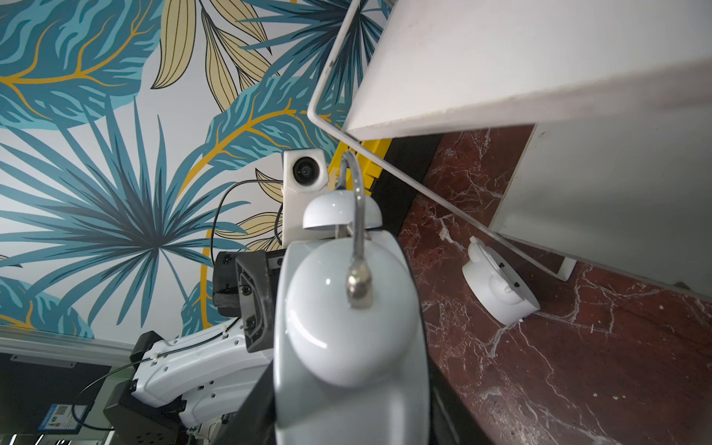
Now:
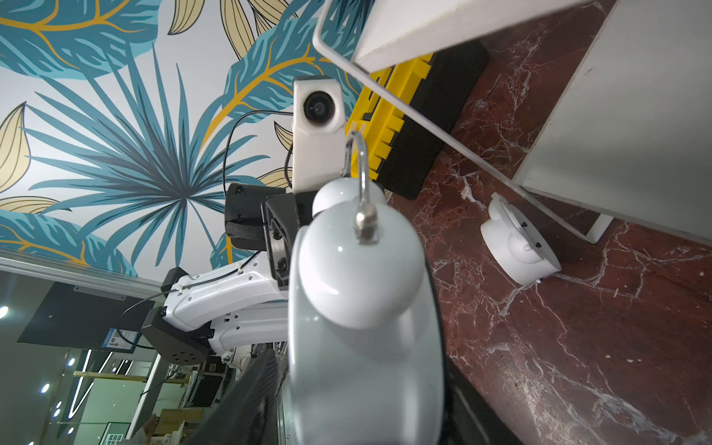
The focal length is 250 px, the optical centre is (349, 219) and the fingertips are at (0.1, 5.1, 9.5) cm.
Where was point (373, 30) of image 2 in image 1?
[363, 106]
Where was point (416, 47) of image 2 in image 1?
[407, 130]
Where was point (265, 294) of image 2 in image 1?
[250, 359]
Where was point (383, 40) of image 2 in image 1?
[376, 120]
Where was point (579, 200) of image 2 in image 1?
[551, 247]
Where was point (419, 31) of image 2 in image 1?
[412, 120]
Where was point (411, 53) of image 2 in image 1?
[401, 133]
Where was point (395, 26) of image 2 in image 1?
[387, 110]
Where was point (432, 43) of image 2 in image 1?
[422, 130]
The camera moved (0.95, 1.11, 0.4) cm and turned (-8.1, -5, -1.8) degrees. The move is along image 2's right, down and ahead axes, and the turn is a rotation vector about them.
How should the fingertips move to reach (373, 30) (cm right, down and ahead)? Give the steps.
In image 1: (363, 106)
Lens distortion: small, but non-square pixels can throw off triangulation
Depth ≈ 12.9 cm
Right of the camera ≈ 1.2 cm
Down from the camera ≈ -9.1 cm
Offset = (right, down, depth) − fingertips = (1.2, -9.1, 12.9) − (0.1, 5.1, 9.5) = (1.1, -14.2, 3.4) cm
Between the fingers? no
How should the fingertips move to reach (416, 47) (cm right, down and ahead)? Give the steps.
In image 1: (407, 130)
Lens distortion: small, but non-square pixels can throw off triangulation
Depth ≈ 9.6 cm
Right of the camera ≈ 2.6 cm
Down from the camera ≈ -6.2 cm
Offset = (right, down, depth) − fingertips = (2.6, -6.2, 9.6) − (0.1, 5.1, 9.5) = (2.5, -11.3, 0.1) cm
Between the fingers? no
